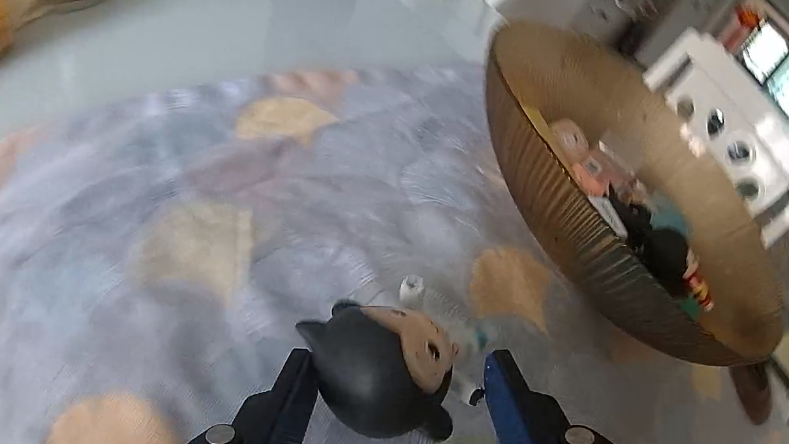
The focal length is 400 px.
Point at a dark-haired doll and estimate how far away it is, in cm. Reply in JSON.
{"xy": [382, 362], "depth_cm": 9.9}
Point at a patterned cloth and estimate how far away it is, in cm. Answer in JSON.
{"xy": [113, 274], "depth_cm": 12.7}
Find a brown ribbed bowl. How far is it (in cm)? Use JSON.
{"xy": [545, 68], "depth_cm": 26.5}
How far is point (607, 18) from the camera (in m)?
3.313
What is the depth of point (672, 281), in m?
0.199
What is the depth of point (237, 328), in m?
0.137
